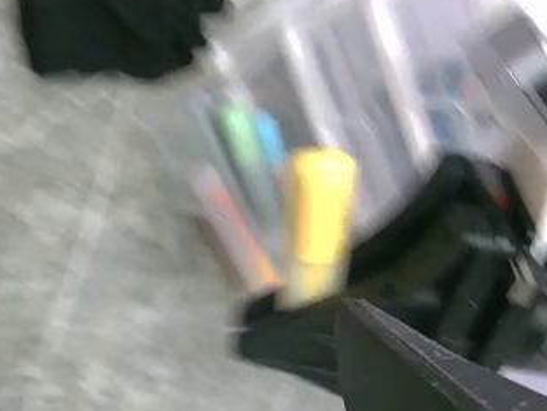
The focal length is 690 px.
Which is nearest the camera out of the point at (264,86) and the point at (444,233)?
Options: the point at (444,233) | the point at (264,86)
the point at (444,233)
Give me the range from the camera to the point at (476,198).
Options: 273 mm | 157 mm | 472 mm
273 mm
I want to know how far the point at (264,86) is from the point at (476,198).
Options: 288 mm | 142 mm
288 mm
